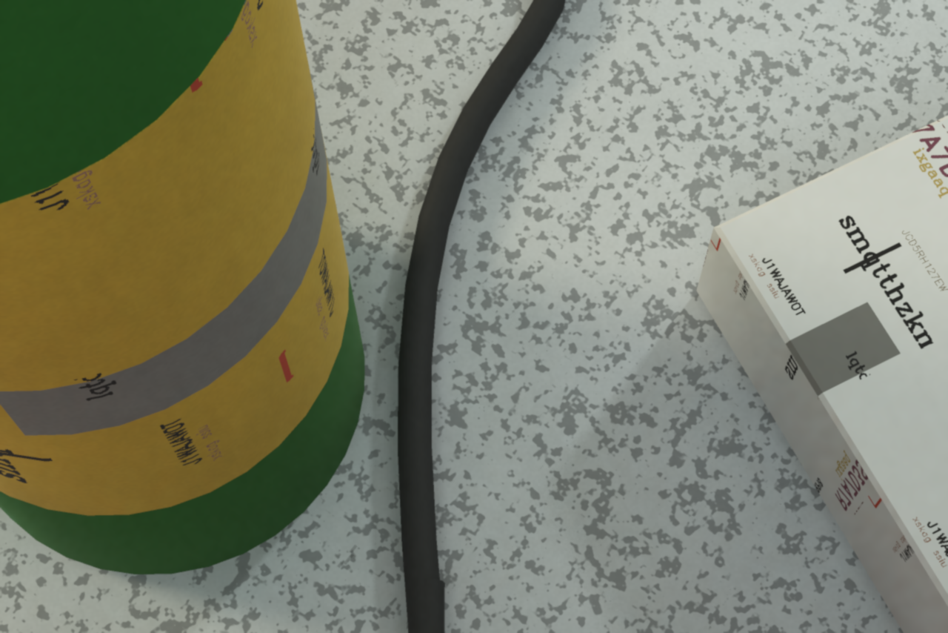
Operator: Need the farther of point [306, 491] and point [309, 176] from the camera.
Robot: Point [306, 491]
Operator: Is the camera closer to point [771, 219] than to point [244, 144]?
Robot: No
Operator: At what distance from the camera does point [304, 91] appear?
Robot: 23cm
Operator: Given point [760, 142] and point [123, 61], return the one closer to the camera.
Robot: Point [123, 61]
